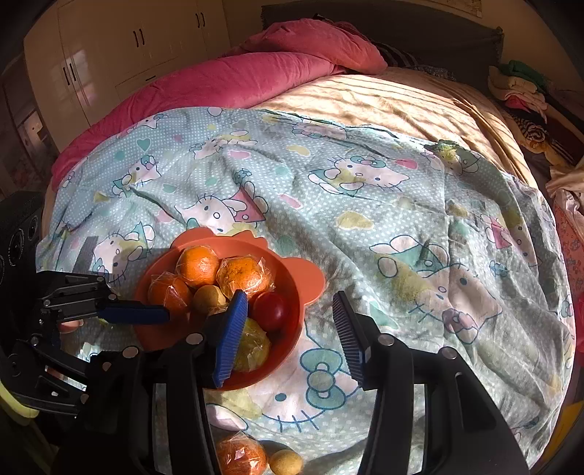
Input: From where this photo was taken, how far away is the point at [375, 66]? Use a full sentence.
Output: The picture puts the point at [375, 66] at a depth of 68.7 cm.
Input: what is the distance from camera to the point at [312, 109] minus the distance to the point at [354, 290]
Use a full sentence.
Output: The front-to-back separation from the point at [354, 290] back to the point at [312, 109] is 28.9 cm.
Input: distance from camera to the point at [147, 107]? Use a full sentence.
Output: The range from the camera to the point at [147, 107] is 39.4 cm.
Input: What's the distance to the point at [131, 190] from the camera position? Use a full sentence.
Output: The point at [131, 190] has a depth from the camera of 30.6 cm.
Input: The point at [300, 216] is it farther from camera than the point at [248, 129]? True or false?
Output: False
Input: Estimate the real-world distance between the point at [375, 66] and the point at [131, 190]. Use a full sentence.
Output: The point at [375, 66] and the point at [131, 190] sit about 99.2 cm from each other.
